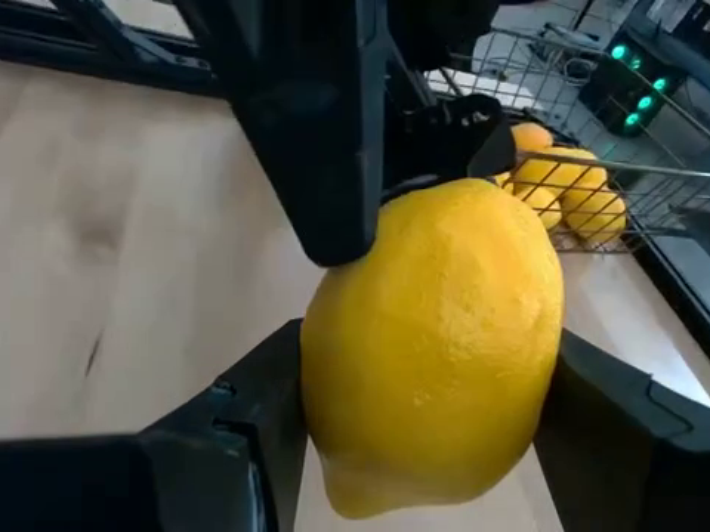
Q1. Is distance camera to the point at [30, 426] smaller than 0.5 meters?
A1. Yes.

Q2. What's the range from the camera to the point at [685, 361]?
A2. It's about 0.400 meters away.

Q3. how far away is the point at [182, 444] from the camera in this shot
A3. The depth is 0.047 meters.

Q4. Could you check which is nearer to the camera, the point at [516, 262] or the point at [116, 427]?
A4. I'd say the point at [516, 262].

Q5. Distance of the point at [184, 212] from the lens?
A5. 0.349 meters or so.

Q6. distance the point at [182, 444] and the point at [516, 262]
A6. roughly 0.059 meters

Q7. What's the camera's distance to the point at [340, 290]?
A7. It's roughly 0.082 meters from the lens.

